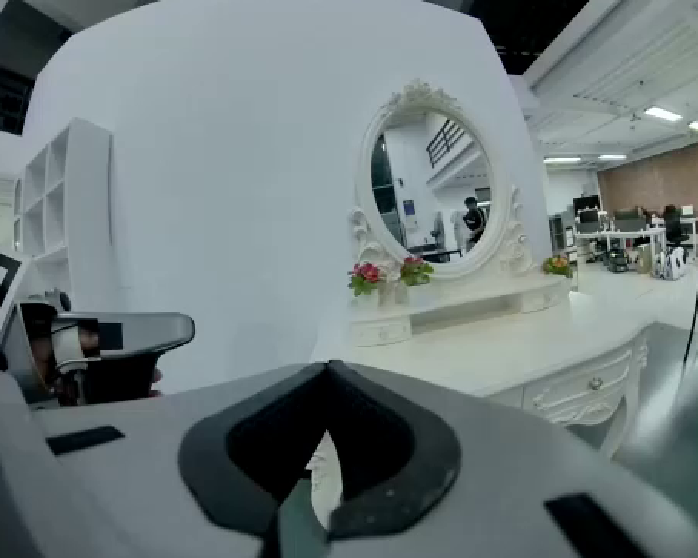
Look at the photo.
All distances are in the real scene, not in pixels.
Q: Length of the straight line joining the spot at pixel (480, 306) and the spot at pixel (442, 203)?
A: It comes to 14.8 inches.
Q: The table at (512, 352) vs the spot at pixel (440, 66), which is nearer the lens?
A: The table at (512, 352) is nearer.
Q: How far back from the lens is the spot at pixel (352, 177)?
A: Depth: 29.0 inches.
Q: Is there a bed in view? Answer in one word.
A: No
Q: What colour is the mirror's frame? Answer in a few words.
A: White
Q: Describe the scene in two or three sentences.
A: A wrist or hand-held camera looks past dark gripper jaws at an ornate white dressing table with an oval mirror and small flowers, set against a pale wall. White cubby shelves and another gripper-like device are on the left. On the right, a bright open office with desks and chairs stretches into the background.
